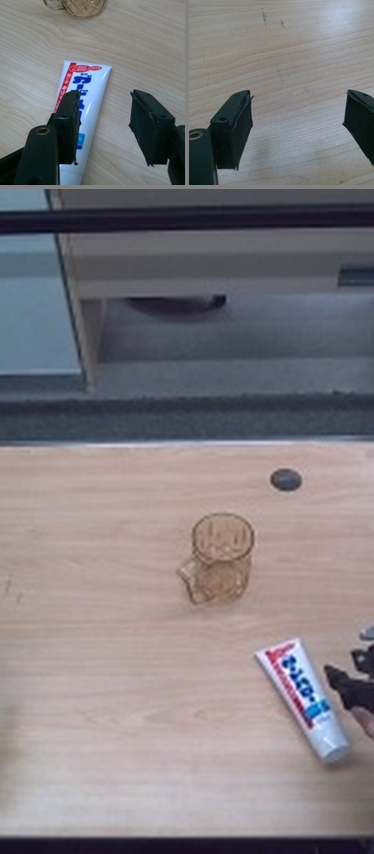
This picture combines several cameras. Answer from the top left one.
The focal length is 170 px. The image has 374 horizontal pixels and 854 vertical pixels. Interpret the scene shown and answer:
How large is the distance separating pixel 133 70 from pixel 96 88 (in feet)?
0.201

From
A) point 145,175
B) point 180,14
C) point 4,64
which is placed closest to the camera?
point 145,175

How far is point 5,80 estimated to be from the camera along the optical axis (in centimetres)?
21.6

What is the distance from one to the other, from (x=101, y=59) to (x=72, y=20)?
86 millimetres

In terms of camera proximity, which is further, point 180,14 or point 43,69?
point 180,14

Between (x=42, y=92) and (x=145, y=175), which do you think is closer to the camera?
(x=145, y=175)

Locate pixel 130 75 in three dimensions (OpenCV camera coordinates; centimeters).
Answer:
(4.8, -2.2, 21.2)

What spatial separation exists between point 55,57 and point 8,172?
0.184m

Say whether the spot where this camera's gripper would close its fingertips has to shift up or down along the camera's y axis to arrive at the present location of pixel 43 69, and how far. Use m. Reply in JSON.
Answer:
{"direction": "up", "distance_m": 0.036}

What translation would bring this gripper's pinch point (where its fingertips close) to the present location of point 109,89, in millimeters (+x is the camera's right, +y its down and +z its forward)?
(12, -10, 92)

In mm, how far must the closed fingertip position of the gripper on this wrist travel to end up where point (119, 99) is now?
90

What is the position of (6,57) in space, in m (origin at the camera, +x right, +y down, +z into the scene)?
(-0.120, -0.049, 0.232)

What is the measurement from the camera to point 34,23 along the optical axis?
25.8 centimetres

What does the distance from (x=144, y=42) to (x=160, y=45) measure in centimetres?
2.2

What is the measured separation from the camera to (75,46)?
23.5cm

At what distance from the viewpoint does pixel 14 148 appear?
17.8 centimetres

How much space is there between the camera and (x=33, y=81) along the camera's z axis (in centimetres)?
21.4

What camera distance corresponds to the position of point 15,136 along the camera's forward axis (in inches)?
7.24

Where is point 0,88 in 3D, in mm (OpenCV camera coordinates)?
(-117, -5, 211)

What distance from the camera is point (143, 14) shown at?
0.847 feet

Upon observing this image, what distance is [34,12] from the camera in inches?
10.60

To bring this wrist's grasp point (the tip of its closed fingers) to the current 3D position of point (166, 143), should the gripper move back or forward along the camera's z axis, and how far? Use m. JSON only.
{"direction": "back", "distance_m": 0.039}

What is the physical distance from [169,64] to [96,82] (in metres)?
0.101

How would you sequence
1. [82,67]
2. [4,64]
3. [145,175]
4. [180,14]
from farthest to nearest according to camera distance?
[180,14], [4,64], [82,67], [145,175]

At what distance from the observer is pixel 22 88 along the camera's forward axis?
0.210 meters

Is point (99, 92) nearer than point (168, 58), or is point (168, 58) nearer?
point (99, 92)

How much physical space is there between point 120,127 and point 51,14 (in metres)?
0.205
